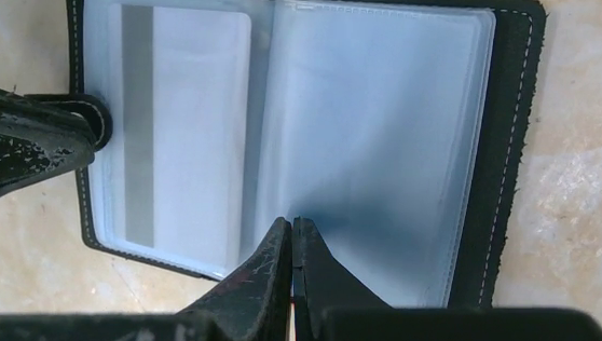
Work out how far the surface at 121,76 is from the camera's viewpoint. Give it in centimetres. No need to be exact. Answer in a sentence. From the viewpoint of this photo, the surface at 121,76 is 17 centimetres away.
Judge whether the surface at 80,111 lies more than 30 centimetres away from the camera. No
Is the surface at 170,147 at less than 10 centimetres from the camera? No
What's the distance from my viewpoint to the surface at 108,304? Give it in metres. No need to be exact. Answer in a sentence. The depth of the surface at 108,304 is 0.20 metres.
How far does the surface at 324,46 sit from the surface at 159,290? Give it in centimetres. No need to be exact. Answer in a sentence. The surface at 159,290 and the surface at 324,46 are 12 centimetres apart.
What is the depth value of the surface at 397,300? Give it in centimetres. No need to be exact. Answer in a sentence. The camera is separated from the surface at 397,300 by 15 centimetres.
